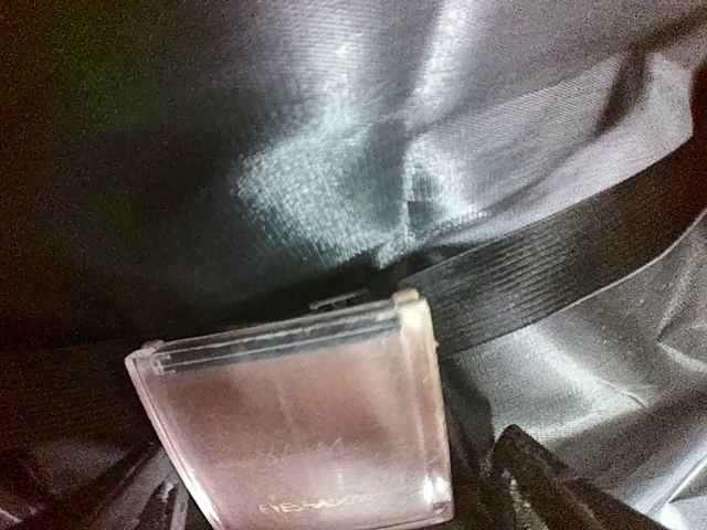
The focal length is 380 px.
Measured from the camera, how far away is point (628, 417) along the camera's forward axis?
96 millimetres

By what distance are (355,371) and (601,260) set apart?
67mm

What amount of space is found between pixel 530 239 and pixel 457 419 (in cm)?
5.1

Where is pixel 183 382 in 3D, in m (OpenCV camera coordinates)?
(-0.033, 0.025, 0.070)

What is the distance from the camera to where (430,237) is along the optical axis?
8.2 centimetres

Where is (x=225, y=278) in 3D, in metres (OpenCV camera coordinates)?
(-0.024, 0.004, 0.074)

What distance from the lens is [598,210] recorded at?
82 millimetres

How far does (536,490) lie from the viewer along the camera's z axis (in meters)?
0.064

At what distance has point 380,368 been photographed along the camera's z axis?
68 mm

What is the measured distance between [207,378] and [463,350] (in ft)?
0.187

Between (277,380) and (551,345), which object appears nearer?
(277,380)

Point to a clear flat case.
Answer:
(298, 420)

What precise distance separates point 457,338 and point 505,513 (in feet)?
0.169

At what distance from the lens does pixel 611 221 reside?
0.081m

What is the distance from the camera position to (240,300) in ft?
0.257

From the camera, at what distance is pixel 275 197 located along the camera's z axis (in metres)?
0.070

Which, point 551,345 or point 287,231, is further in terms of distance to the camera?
point 551,345
